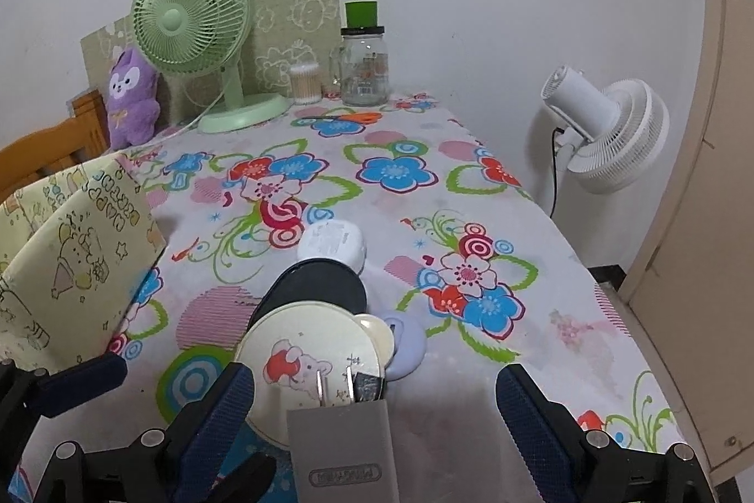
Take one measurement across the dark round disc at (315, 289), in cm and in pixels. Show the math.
Real size ≈ 5.5 cm
Edge pixels: (263, 297), (361, 282)
Apparent size = sqrt((361 - 263)^2 + (297 - 282)^2) = 99 px
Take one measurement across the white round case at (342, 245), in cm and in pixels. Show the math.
Real size ≈ 4.5 cm
Edge pixels: (302, 236), (365, 250)
Apparent size = sqrt((365 - 302)^2 + (250 - 236)^2) = 65 px
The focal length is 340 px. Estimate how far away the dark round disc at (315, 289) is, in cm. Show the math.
Depth = focal length * real size / apparent size = 340 * 5.5 / 99 = 18.9 cm
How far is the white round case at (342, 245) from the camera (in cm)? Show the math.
Depth = focal length * real size / apparent size = 340 * 4.5 / 65 = 23.5 cm
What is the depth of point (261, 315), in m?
0.172
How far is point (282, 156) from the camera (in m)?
0.384
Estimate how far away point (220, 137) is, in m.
0.464
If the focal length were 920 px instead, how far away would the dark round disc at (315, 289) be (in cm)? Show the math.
Depth = focal length * real size / apparent size = 920 * 5.5 / 99 = 51.1 cm
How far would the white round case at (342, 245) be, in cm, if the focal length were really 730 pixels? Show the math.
Depth = focal length * real size / apparent size = 730 * 4.5 / 65 = 50.5 cm
